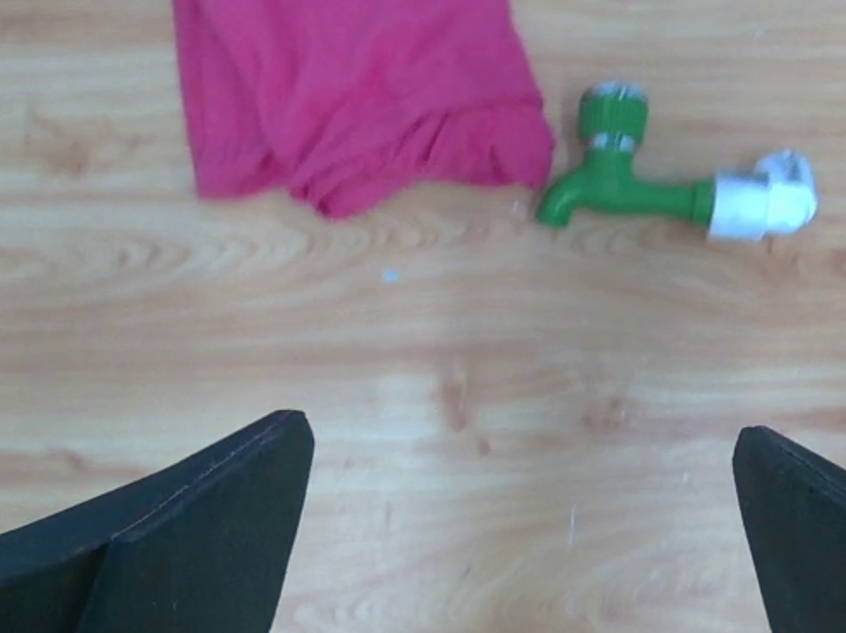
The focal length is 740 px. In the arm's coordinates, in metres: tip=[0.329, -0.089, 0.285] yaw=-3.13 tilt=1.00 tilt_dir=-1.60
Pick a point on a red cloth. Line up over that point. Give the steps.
Red cloth: pixel (332, 50)
Going straight down, the gripper lands at: (492, 441)
Offset right in the picture ≈ -0.093 m
Offset up in the picture ≈ 0.209 m
Picture right, in the arm's axes = (cos(yaw), sin(yaw)) = (cos(-3.13), sin(-3.13)) = (-1.000, -0.012)
Picture up, in the arm's axes = (-sin(yaw), cos(yaw)) = (0.012, -1.000)
Move = offset right * picture right + offset up * picture up = -0.093 * (-1.000, -0.012) + 0.209 * (0.012, -1.000) = (0.096, -0.208) m
Target = tip + move = (0.329, -0.089) + (0.096, -0.208) = (0.425, -0.297) m
Distance to move = sqrt(0.096^2 + (-0.208)^2) = 0.229 m
Lined up already (within 0.02 m)? 0.229 >= 0.02, so no
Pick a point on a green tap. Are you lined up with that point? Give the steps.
Green tap: pixel (615, 187)
Going straight down, the gripper lands at: (492, 441)
Offset right in the picture ≈ 0.063 m
Offset up in the picture ≈ 0.137 m
Picture right, in the arm's axes = (cos(yaw), sin(yaw)) = (cos(-3.13), sin(-3.13)) = (-1.000, -0.012)
Picture up, in the arm's axes = (-sin(yaw), cos(yaw)) = (0.012, -1.000)
Move = offset right * picture right + offset up * picture up = 0.063 * (-1.000, -0.012) + 0.137 * (0.012, -1.000) = (-0.061, -0.138) m
Target = tip + move = (0.329, -0.089) + (-0.061, -0.138) = (0.268, -0.227) m
Distance to move = sqrt((-0.061)^2 + (-0.138)^2) = 0.151 m
Lined up (within 0.02 m)? 0.151 >= 0.02, so no
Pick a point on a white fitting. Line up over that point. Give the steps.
White fitting: pixel (761, 201)
Going straight down, the gripper lands at: (492, 441)
Offset right in the picture ≈ 0.138 m
Offset up in the picture ≈ 0.128 m
Picture right, in the arm's axes = (cos(yaw), sin(yaw)) = (cos(-3.13), sin(-3.13)) = (-1.000, -0.012)
Picture up, in the arm's axes = (-sin(yaw), cos(yaw)) = (0.012, -1.000)
Move = offset right * picture right + offset up * picture up = 0.138 * (-1.000, -0.012) + 0.128 * (0.012, -1.000) = (-0.136, -0.130) m
Target = tip + move = (0.329, -0.089) + (-0.136, -0.130) = (0.193, -0.219) m
Distance to move = sqrt((-0.136)^2 + (-0.130)^2) = 0.188 m
Lined up already (within 0.02 m)? 0.188 >= 0.02, so no
